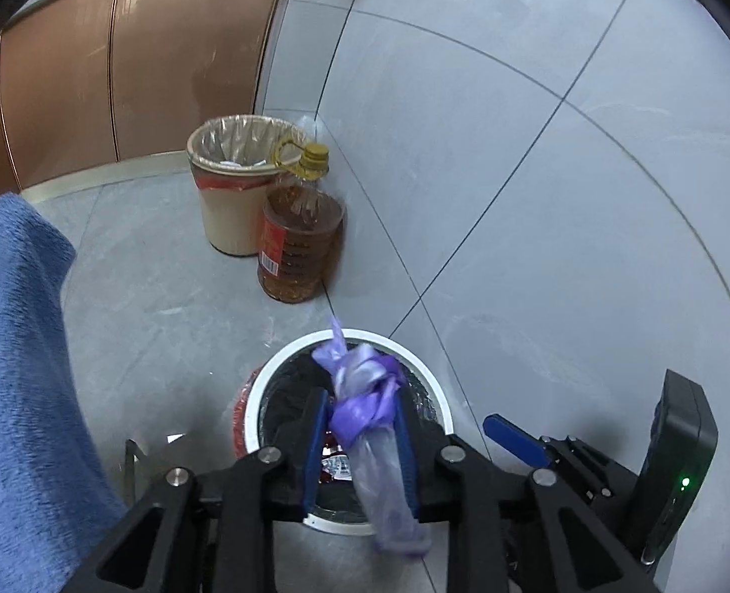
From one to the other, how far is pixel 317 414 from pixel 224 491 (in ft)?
0.162

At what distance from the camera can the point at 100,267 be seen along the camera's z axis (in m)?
0.568

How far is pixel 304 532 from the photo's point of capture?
418mm

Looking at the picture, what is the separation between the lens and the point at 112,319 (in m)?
0.518

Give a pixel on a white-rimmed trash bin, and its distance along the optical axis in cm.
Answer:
(272,370), 32.5 cm

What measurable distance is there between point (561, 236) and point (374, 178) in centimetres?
33.4

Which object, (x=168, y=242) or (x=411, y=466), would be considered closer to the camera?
(x=411, y=466)

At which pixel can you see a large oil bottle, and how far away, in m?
(300, 240), 0.545 m

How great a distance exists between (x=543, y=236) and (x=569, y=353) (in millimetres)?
103

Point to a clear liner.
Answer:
(233,143)

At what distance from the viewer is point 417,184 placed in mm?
383

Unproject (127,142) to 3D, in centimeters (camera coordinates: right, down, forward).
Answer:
(-72.2, -49.2, 64.0)

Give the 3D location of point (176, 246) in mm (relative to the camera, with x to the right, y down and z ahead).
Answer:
(-485, -136, 681)

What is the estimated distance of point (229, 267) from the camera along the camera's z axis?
699 mm

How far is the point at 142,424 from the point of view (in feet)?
1.418

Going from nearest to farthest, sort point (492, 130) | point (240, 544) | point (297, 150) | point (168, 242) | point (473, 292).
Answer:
point (240, 544) < point (492, 130) < point (473, 292) < point (297, 150) < point (168, 242)

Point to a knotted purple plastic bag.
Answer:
(365, 404)

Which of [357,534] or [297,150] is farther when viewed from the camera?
[297,150]

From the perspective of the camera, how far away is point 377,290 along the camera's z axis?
1.700ft

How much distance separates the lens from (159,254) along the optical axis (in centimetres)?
65.2

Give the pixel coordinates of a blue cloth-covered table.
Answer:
(10, 379)

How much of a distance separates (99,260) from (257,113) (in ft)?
2.003
